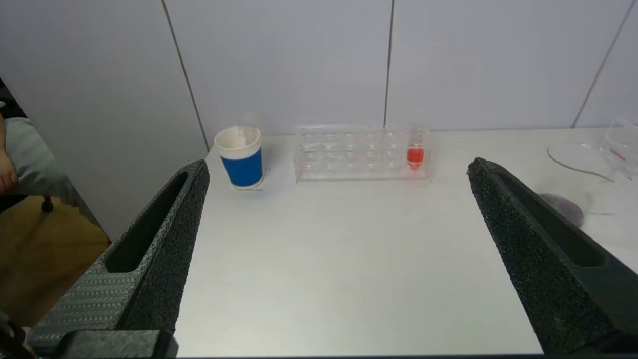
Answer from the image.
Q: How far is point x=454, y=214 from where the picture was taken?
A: 50.8 cm
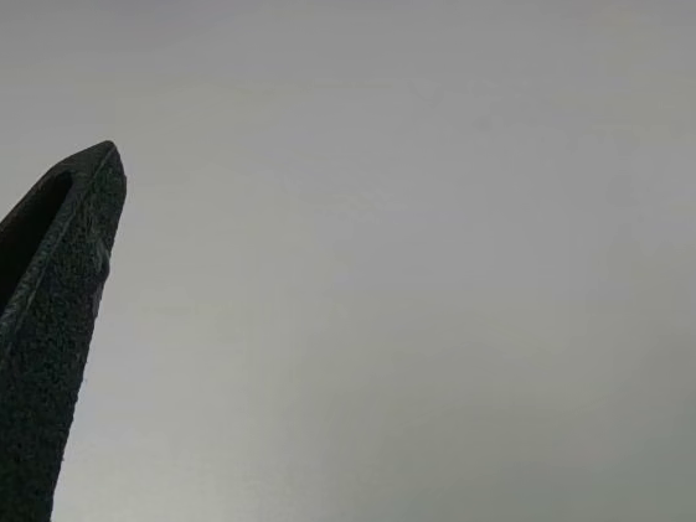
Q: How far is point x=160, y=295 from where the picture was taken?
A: 29.3 cm
